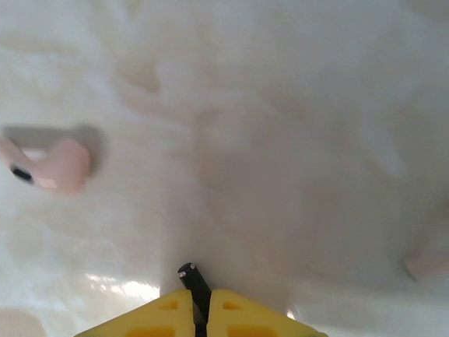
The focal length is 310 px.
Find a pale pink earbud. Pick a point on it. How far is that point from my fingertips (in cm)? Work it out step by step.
Where the fingertips would meet: pixel (202, 305), depth ≈ 9.3 cm
Pale pink earbud: pixel (62, 173), depth ≈ 8.4 cm
Forward = object depth − fingertip depth = 8.4 − 9.3 = -0.9 cm
Right of the fingertips ≈ -3.9 cm
Down from the fingertips ≈ -4.0 cm
Straight-line distance = √(forward² + right² + down²) = √((-0.9)² + (-3.9)² + (-4.0)²) = 5.7 cm
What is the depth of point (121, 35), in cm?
8.3
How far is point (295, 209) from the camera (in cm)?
8.7
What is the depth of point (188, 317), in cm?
7.4
